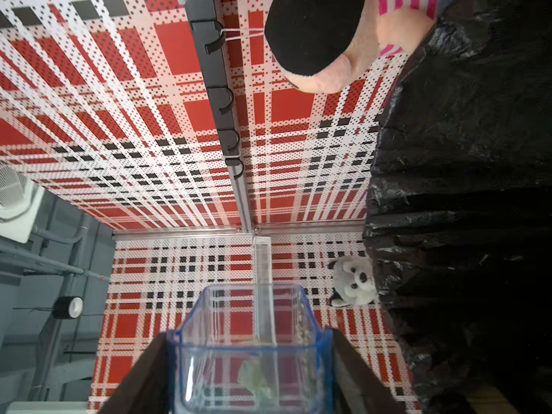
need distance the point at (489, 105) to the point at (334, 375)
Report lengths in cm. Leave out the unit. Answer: 21.9
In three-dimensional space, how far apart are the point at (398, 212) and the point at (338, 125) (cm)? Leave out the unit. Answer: 30.1
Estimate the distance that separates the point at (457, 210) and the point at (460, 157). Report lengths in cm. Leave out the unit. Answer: 4.2
